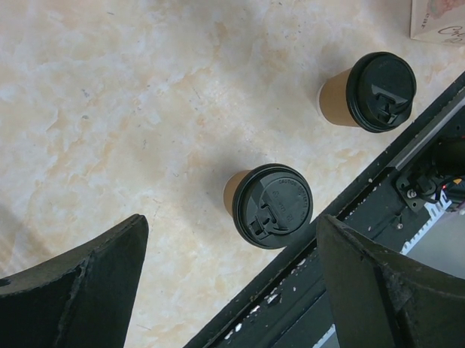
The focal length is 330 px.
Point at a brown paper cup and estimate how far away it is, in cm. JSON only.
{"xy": [332, 103], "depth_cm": 39.6}
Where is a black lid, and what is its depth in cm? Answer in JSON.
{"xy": [273, 195], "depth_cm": 32.8}
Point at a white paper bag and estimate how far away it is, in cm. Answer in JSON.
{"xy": [450, 22], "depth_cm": 42.8}
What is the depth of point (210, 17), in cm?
38.7
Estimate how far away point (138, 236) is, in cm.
13.6
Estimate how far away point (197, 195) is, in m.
0.41
